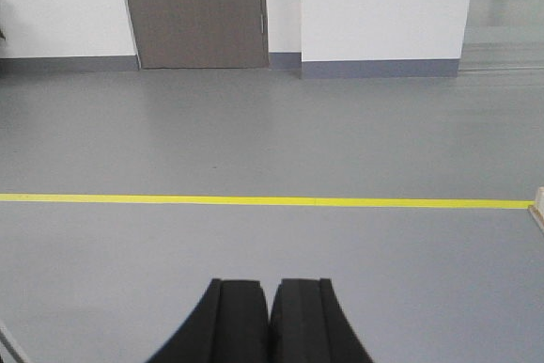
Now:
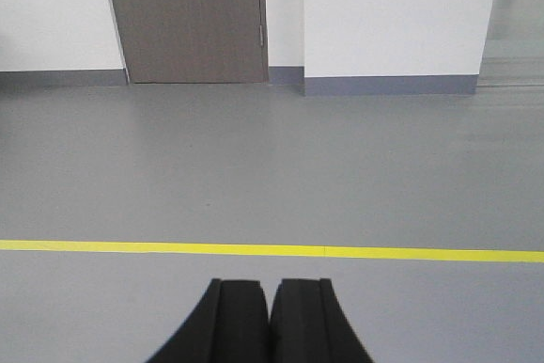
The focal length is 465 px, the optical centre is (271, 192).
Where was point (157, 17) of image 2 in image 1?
[167, 7]
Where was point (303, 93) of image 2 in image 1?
[300, 76]
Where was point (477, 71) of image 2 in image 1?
[458, 56]
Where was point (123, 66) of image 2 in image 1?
[135, 53]
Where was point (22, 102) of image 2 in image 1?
[43, 86]
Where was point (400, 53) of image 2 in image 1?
[389, 39]
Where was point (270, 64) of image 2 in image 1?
[270, 50]
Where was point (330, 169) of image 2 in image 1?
[322, 139]
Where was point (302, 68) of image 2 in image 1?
[299, 53]
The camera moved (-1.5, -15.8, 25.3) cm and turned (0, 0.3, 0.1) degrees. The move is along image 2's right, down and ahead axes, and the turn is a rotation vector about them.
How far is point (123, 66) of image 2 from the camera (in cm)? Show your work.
Match in image 1: (135, 53)
Lens distortion: small
Without the rotation = (135, 53) rotated by (0, -0.3, -0.1) degrees = (132, 53)
Shift in y = 53 − 66 = -13 px
Pixels from centre = 53 − 192 = -139 px
Depth = (focal length × move down − pixels from centre × move ahead) / shift = (465 × (-15.8) − (-139) × 25.3) / (-13) = (-7347 − (-3516.7)) / (-13) = -3830.3 / (-13) = 294.6 cm
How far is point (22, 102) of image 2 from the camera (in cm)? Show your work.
Match in image 1: (43, 86)
Lens distortion: small
Without the rotation = (43, 86) rotated by (0, -0.3, -0.1) degrees = (40, 86)
Shift in x = 40 − 22 = 18 px
Pixels from centre = 40 − 271 = -231 px
Depth = (focal length × move right − pixels from centre × move ahead) / shift = (465 × (-1.5) − (-231) × 25.3) / 18 = (-697.5 − (-5844.3)) / 18 = 5146.8 / 18 = 285.9 cm
